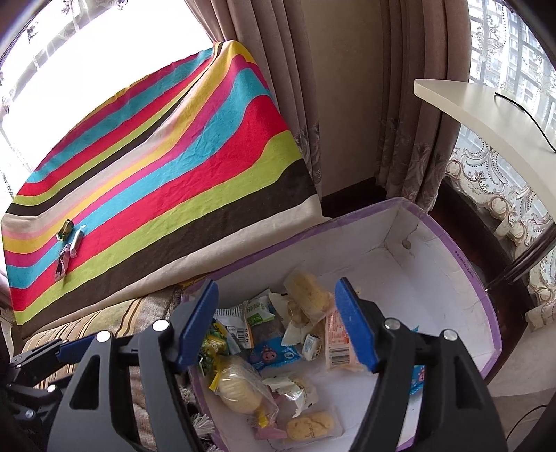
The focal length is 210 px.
The estimated depth of the point at 430,343 from the camera is 6.3 cm.
The distance between the lens and the point at 312,203 is 22.3 cm.
Measured point to point, the point at 312,203 and the point at 403,163 are 64.8 cm apart.
Comparing how far the point at 159,107 and the point at 425,303 are from the camera, the nearer is the point at 425,303.
